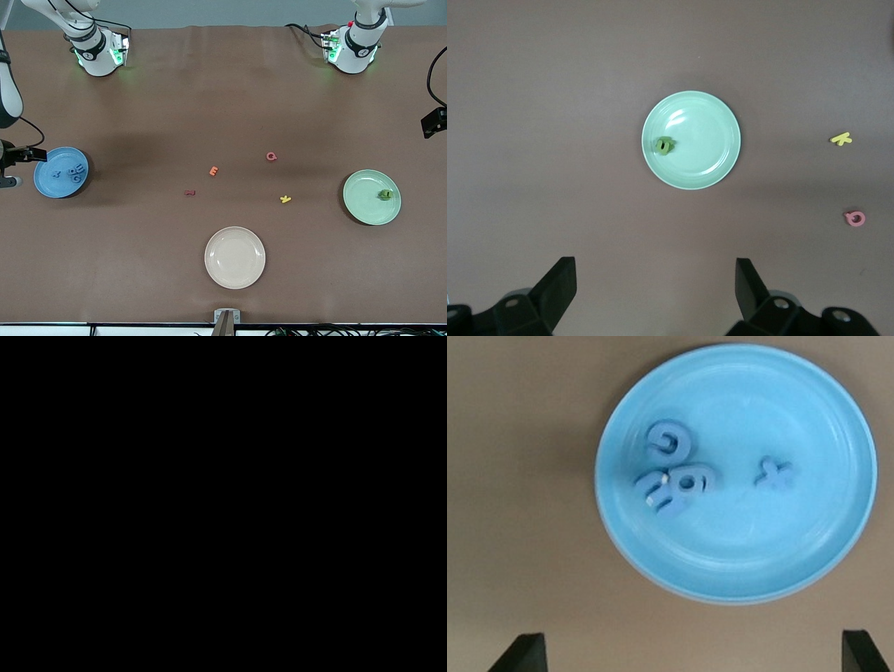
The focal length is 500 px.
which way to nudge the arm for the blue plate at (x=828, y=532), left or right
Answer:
Right
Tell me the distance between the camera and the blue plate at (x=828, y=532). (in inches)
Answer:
15.0 in
